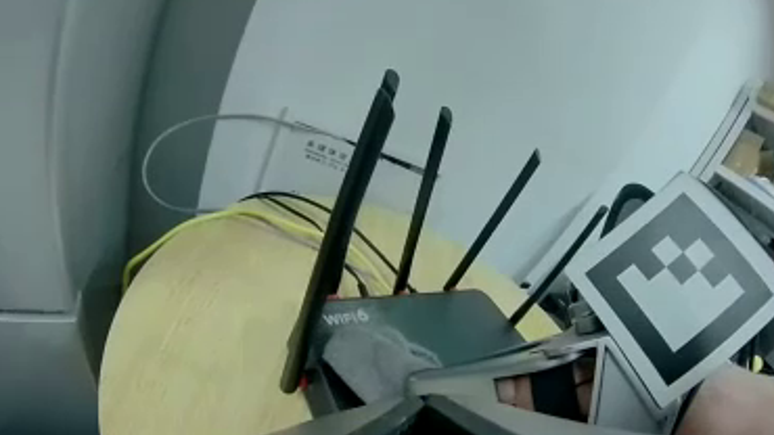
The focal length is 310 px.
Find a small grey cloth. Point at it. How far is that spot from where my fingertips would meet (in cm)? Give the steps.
Where the fingertips would meet: at (450, 377), depth ≈ 11.0 cm
Small grey cloth: at (375, 360), depth ≈ 20.0 cm
Forward = object depth - fingertip depth = 20.0 - 11.0 = 9.0 cm
Right of the fingertips ≈ -4.4 cm
Down from the fingertips ≈ 3.2 cm
Straight-line distance = √(forward² + right² + down²) = √(9.0² + (-4.4)² + 3.2²) = 10.5 cm
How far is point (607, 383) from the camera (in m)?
0.098
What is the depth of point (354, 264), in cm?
38.5
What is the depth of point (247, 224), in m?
0.339
